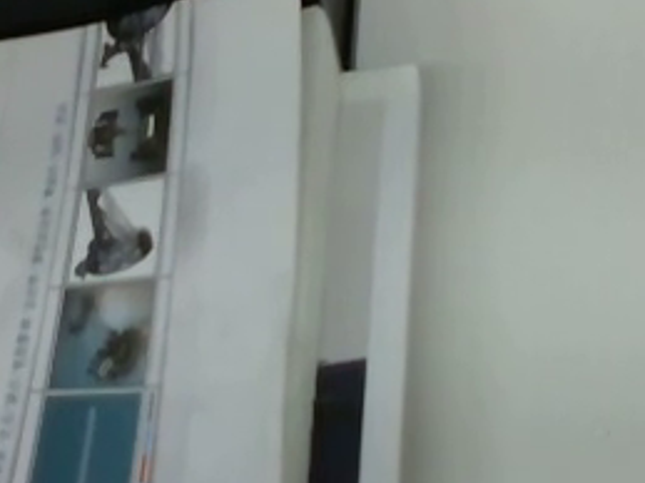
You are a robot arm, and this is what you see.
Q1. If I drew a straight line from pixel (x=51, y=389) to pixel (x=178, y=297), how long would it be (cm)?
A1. 3.3 cm

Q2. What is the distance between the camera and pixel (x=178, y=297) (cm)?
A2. 31.9 cm

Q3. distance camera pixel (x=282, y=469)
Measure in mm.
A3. 293 mm

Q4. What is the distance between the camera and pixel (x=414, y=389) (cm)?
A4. 34.2 cm

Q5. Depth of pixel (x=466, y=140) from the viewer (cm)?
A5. 38.2 cm

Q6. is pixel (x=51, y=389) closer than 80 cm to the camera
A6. yes

